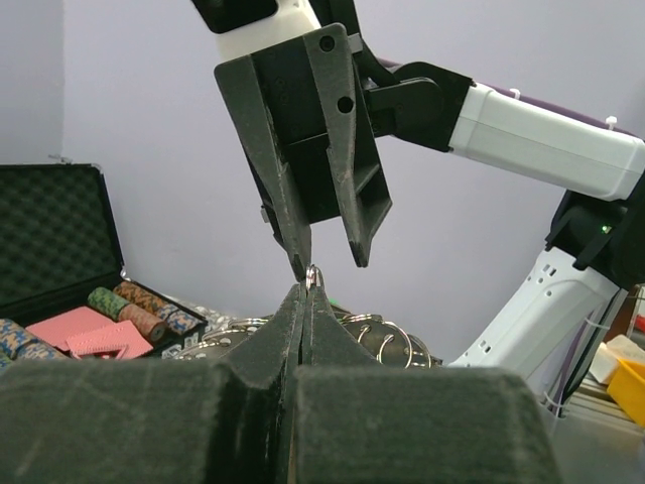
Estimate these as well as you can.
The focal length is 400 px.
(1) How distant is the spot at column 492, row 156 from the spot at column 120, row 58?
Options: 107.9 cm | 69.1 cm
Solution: 69.1 cm
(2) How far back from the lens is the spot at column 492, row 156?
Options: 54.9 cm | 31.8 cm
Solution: 31.8 cm
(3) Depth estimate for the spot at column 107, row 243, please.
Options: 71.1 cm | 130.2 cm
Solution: 71.1 cm
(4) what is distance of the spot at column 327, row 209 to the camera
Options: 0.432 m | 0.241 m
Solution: 0.241 m
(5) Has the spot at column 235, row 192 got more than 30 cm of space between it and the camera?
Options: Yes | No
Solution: Yes
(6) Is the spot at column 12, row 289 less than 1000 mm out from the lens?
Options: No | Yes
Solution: Yes
